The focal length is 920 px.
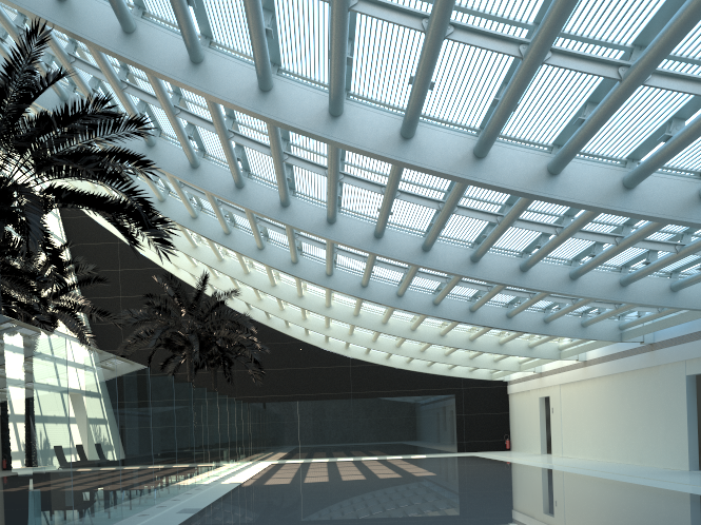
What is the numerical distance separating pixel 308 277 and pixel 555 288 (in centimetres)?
787

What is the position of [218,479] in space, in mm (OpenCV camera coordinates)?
(-3822, 6232, 26023)

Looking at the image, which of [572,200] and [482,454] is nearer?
[572,200]

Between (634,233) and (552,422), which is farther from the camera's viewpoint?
(552,422)

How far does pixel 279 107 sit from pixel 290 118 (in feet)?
0.66

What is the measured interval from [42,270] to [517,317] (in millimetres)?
12264

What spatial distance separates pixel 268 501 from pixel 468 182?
8250mm

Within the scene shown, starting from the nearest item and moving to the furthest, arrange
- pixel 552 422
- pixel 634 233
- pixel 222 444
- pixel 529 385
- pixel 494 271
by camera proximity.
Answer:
pixel 634 233 → pixel 494 271 → pixel 222 444 → pixel 552 422 → pixel 529 385

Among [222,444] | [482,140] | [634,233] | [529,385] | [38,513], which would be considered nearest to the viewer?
[38,513]

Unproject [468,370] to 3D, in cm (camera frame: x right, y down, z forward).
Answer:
(539, 491, 4216)

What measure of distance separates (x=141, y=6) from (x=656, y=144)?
21.9 ft

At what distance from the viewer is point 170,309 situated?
3025cm

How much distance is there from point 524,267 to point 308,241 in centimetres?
553

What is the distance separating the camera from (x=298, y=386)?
139 ft

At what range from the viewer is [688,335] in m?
22.0

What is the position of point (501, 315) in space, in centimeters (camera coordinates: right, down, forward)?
(388, 140, 2420)

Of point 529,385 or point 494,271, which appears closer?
point 494,271

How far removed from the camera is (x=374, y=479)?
23902mm

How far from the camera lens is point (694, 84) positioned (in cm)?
939

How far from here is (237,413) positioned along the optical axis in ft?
114

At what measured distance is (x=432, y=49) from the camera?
9570 mm

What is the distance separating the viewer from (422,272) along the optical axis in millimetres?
21375

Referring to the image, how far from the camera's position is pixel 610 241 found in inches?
605
